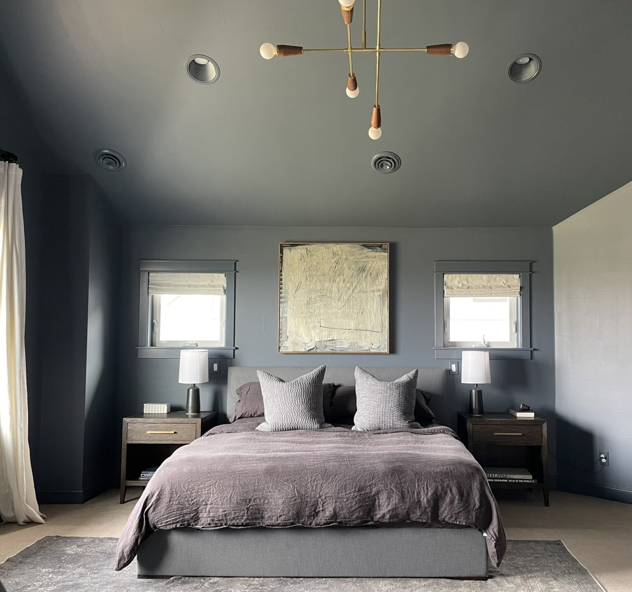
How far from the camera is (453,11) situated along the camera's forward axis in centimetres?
305

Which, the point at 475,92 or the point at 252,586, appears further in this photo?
the point at 475,92

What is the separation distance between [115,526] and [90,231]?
89.0 inches

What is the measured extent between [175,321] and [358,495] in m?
2.78

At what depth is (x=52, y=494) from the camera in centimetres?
412

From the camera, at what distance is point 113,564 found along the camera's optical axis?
2.96 metres

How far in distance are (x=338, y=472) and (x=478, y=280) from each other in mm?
2684

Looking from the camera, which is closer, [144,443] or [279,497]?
[279,497]

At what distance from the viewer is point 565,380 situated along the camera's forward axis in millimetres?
4609

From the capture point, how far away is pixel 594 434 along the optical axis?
4355mm

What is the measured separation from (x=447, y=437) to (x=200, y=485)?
5.42 ft

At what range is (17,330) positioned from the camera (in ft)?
11.7

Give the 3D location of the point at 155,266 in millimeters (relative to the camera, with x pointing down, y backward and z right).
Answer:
(-269, -4891, -1482)

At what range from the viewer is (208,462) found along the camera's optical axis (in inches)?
113

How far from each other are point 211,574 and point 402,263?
10.0ft

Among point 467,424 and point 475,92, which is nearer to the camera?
point 475,92

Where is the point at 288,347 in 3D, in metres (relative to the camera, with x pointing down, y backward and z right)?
(0.46, -4.79, -0.25)

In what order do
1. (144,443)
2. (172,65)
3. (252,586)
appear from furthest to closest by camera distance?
(144,443)
(172,65)
(252,586)

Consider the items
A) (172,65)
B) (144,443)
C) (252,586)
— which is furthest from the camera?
(144,443)

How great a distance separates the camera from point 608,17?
9.95ft

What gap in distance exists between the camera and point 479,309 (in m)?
4.87

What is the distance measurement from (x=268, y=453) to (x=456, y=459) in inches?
41.8

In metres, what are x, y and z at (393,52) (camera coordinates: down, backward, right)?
(-1.52, -3.30, 0.49)
